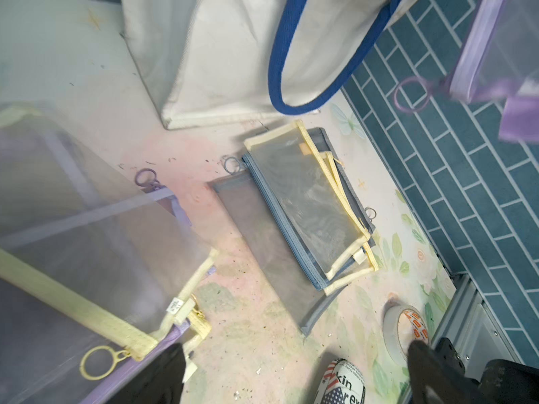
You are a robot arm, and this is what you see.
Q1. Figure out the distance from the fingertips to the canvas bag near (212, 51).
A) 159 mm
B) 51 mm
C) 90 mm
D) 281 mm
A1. D

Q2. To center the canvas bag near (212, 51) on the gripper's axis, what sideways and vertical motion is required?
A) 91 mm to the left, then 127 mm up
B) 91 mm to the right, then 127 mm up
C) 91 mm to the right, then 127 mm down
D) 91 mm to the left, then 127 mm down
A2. A

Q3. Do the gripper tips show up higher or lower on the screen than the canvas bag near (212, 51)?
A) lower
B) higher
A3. A

